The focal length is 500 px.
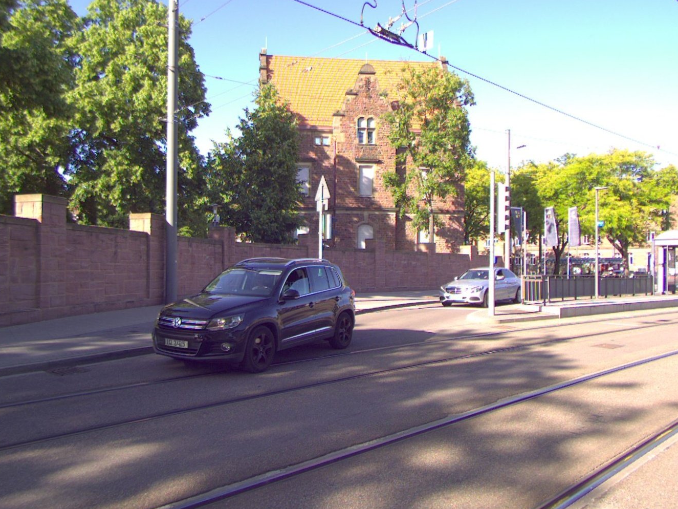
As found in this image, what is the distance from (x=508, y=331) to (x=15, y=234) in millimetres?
11112

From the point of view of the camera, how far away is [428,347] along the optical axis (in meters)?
9.46

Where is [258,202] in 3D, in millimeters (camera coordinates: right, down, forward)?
(-4126, -2556, 25307)

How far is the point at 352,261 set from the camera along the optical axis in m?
25.3

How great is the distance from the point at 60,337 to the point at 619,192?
56.3 meters

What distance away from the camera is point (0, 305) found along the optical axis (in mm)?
9629

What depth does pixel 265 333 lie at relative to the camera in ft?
24.3

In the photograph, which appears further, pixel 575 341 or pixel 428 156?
pixel 428 156

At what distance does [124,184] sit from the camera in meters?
29.3

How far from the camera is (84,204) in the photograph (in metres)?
36.6

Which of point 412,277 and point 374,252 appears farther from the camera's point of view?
point 412,277

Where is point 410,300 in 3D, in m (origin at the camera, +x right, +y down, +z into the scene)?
(2.81, 1.76, 20.57)

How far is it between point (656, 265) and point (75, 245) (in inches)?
1064

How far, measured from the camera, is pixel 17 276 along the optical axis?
33.0ft

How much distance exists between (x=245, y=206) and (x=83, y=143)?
2046cm

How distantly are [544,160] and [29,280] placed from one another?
58.5 metres

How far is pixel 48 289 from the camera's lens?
10.7m

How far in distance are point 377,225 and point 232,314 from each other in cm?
3601

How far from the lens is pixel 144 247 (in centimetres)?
1436

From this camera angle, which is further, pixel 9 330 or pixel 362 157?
pixel 362 157

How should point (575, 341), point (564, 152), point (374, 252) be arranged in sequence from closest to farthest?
point (575, 341) < point (374, 252) < point (564, 152)

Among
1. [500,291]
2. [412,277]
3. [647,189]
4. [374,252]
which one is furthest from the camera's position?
[647,189]

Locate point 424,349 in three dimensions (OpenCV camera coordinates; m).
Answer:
(1.52, 1.64, 9.30)
